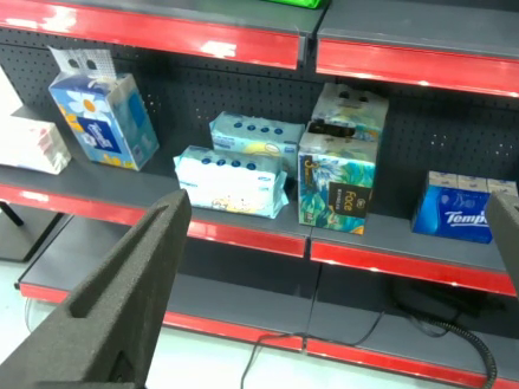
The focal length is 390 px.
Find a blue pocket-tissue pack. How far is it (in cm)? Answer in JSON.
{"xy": [95, 93], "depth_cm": 71.7}
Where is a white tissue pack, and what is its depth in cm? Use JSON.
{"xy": [232, 181], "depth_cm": 72.4}
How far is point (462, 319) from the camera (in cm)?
101.2
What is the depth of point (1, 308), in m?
1.103
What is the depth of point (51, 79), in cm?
89.4
